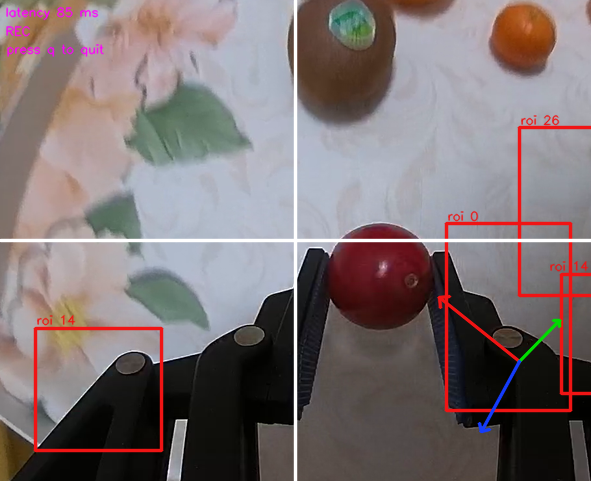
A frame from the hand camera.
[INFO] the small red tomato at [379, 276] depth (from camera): 10.0 cm
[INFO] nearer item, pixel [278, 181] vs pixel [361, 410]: pixel [361, 410]
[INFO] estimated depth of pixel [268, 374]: 7.7 cm
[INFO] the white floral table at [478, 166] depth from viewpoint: 17.2 cm
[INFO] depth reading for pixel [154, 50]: 20.9 cm
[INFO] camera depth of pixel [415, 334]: 15.9 cm
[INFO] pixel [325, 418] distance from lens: 15.5 cm
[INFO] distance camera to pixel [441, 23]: 19.5 cm
